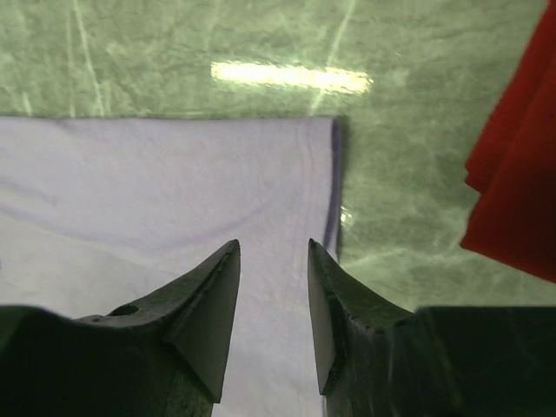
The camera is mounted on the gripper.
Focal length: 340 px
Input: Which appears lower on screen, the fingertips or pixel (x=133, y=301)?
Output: pixel (x=133, y=301)
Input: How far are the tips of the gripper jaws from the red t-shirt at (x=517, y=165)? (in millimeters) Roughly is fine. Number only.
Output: 97
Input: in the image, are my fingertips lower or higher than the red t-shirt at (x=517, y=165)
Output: lower
